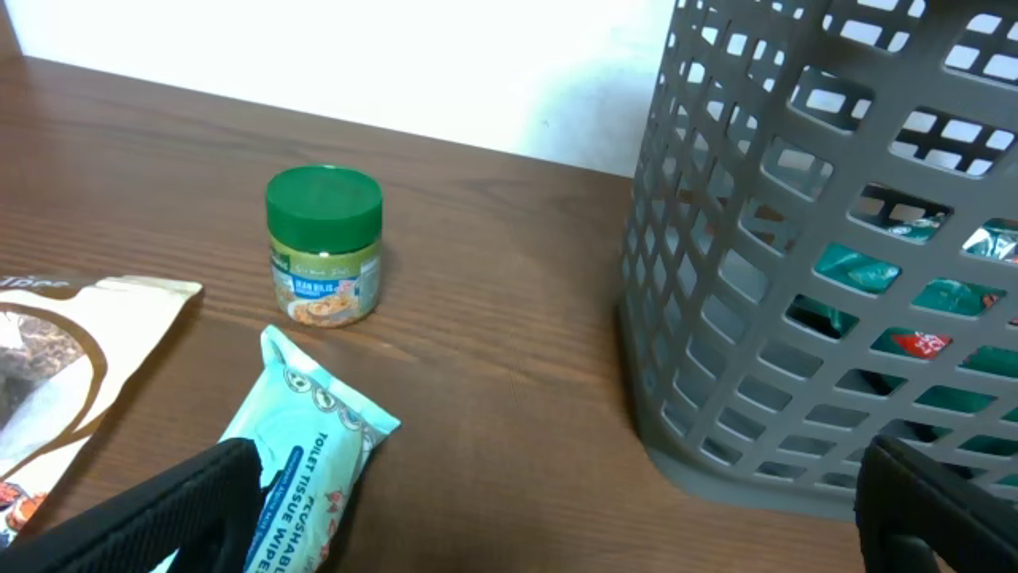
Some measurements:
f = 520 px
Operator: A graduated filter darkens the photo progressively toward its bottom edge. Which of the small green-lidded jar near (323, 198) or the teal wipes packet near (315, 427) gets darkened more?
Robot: the teal wipes packet
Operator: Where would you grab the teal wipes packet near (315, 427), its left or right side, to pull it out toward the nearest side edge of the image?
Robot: left
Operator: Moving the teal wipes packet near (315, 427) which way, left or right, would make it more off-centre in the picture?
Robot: left
